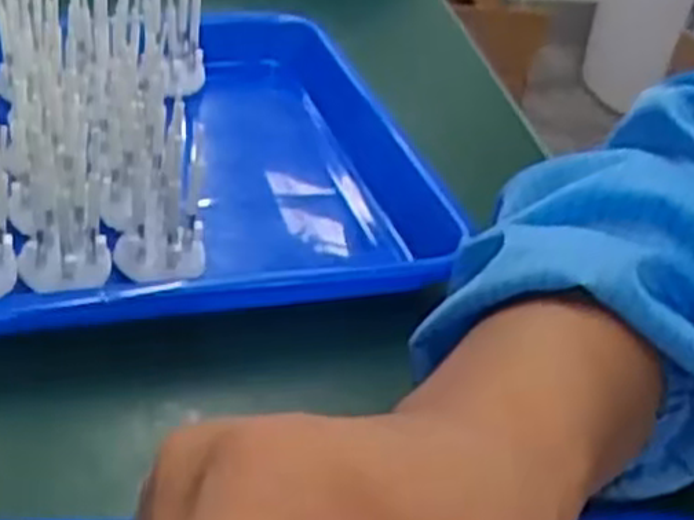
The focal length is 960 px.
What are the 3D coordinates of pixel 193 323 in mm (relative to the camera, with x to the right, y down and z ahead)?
(-63, 26, 392)

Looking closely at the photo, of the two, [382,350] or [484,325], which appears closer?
[484,325]

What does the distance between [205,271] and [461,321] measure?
126mm

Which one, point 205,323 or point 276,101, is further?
point 276,101

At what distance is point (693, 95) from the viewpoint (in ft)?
1.245

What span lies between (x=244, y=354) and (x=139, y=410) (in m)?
0.051

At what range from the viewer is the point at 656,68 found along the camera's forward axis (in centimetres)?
249.6

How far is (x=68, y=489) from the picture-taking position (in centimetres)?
32.8

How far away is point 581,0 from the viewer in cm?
225.2

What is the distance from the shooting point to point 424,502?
0.676ft

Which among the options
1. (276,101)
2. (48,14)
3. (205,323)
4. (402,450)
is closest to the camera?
(402,450)

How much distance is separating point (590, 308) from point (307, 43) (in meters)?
0.325

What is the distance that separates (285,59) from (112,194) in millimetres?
180

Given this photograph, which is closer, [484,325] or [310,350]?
[484,325]

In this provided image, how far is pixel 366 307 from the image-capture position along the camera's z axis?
419mm

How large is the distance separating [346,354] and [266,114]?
7.57 inches

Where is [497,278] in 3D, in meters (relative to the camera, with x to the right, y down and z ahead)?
(0.046, 0.005, 0.313)

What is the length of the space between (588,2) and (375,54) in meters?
1.574

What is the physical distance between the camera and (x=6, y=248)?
1.236ft

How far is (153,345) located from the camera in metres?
0.382

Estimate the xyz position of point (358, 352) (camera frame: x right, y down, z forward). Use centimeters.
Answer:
(0.4, 3.8, 40.3)

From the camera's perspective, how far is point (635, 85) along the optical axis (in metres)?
2.485

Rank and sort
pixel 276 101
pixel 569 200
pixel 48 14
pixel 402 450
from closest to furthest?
1. pixel 402 450
2. pixel 569 200
3. pixel 48 14
4. pixel 276 101
